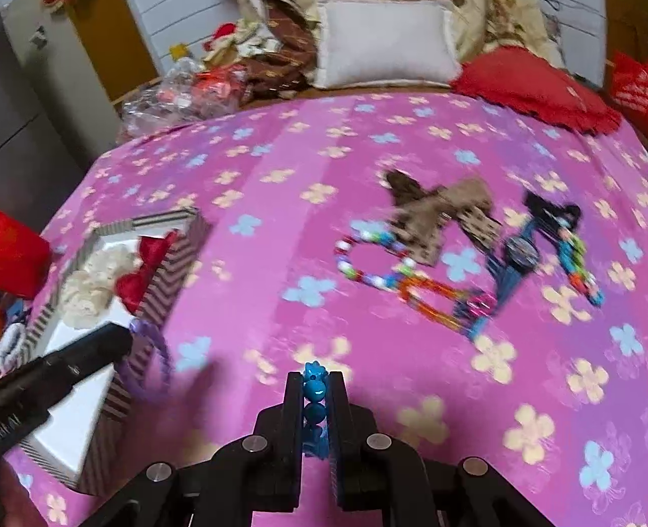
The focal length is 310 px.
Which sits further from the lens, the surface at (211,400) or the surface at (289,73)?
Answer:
surface at (289,73)
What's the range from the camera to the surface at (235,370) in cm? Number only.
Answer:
23.2
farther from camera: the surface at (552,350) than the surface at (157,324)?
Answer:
No.
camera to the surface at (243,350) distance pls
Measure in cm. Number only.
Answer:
24.3
